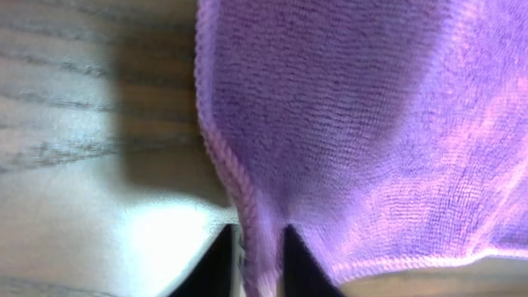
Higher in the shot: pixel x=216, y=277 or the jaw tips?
The jaw tips
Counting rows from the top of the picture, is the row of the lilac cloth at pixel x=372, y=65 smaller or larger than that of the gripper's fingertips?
Smaller
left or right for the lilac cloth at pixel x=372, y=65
right
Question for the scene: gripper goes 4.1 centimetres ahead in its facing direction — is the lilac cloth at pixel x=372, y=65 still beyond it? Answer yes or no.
No
